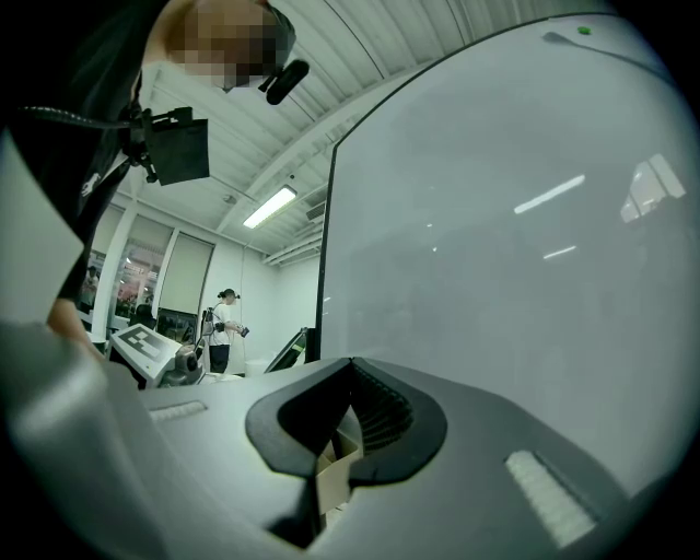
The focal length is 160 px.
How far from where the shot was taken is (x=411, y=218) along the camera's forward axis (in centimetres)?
20.6

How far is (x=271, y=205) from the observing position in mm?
1878

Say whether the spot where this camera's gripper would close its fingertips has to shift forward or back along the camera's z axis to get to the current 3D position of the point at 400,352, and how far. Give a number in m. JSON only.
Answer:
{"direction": "forward", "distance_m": 0.074}

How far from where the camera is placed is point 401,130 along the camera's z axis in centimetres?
24.7

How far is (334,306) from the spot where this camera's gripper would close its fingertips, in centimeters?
18.7

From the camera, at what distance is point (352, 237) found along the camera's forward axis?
0.963ft

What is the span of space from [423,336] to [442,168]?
0.212 metres

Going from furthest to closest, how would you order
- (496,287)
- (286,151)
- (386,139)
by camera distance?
1. (286,151)
2. (386,139)
3. (496,287)

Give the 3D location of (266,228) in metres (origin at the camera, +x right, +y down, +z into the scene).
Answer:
(-1.600, -0.934, 2.817)

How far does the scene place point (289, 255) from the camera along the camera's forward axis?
3171 mm

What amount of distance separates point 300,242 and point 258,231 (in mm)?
940

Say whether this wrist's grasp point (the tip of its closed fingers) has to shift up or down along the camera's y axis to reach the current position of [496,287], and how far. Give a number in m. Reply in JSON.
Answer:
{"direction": "up", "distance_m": 0.045}

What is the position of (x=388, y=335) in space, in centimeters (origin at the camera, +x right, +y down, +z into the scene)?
(4.6, 7.2, 19.9)

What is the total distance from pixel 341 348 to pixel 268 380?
0.667ft

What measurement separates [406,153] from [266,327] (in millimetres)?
4018

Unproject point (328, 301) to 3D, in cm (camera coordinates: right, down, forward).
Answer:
(-4.4, 4.4, 30.7)

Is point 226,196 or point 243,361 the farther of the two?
point 243,361

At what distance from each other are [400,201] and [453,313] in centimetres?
16.9

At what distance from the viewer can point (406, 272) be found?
19.9 cm

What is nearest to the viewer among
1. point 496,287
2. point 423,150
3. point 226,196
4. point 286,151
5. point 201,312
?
point 496,287

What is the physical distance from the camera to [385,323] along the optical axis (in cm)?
20.6

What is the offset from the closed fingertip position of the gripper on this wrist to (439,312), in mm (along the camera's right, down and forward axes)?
(97, -17, 52)

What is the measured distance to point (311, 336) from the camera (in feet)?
1.030

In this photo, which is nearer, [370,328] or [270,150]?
[370,328]

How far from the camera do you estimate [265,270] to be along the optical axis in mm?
3603

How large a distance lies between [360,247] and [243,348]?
3714 mm
